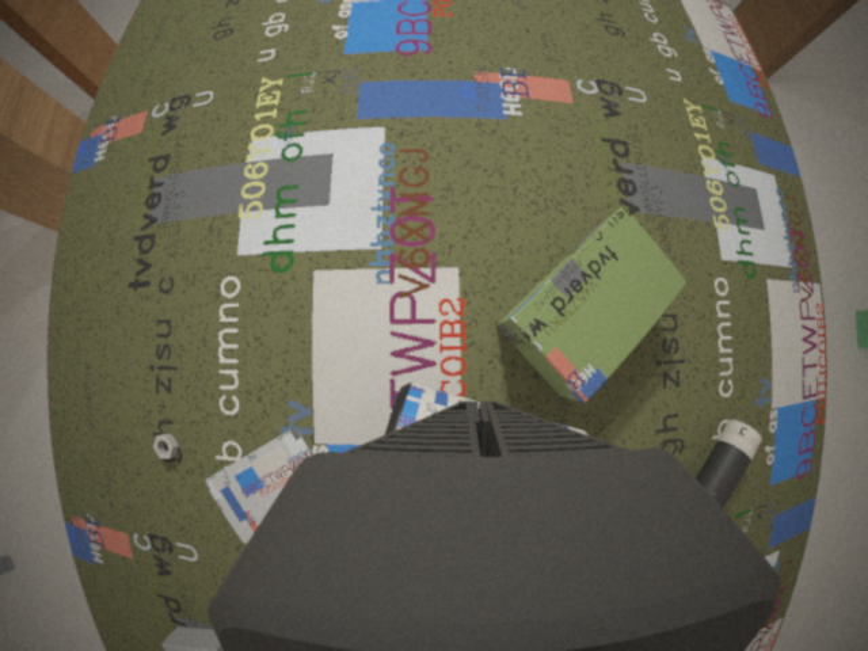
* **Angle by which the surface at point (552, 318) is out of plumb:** 90 deg
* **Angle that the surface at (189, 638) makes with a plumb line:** 0 deg
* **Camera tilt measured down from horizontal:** 85 deg
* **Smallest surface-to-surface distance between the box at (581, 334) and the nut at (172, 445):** 239 mm
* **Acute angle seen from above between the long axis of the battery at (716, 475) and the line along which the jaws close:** 53 deg
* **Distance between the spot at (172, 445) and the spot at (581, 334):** 277 mm
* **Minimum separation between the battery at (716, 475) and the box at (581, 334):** 116 mm
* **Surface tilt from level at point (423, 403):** 56 deg
